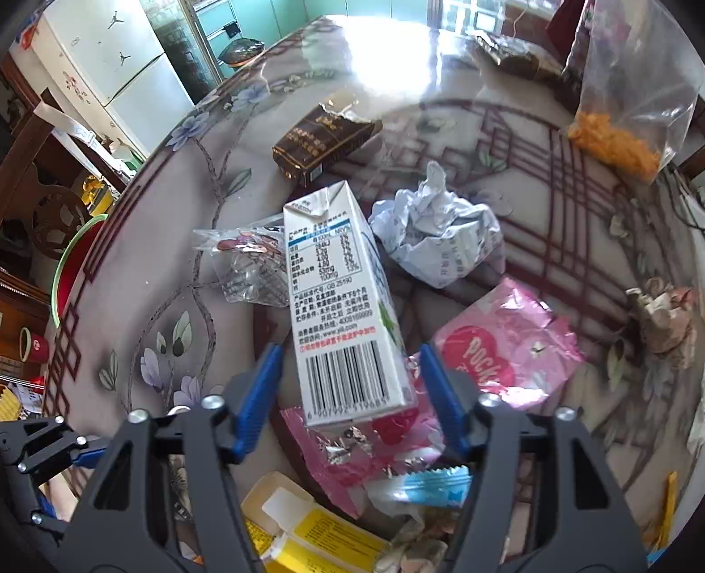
How far is the surface at column 326, row 255 to the surface at column 527, row 258?

approximately 14.7 centimeters

The surface at column 234, row 118 and the surface at column 160, row 212: distance?

approximately 13.2 centimeters

Could you tell me how far apart the surface at column 247, row 133 and the surface at column 141, row 370 really are?

approximately 24.1 centimeters

the camera and the surface at column 527, row 258 less than 8 centimeters apart?

nope

What's the range from the camera to the surface at column 399, row 154?

approximately 20.6 centimeters

Tell me how far into the scene the surface at column 160, row 212 sits, measured from the camera.

approximately 21.2 centimeters

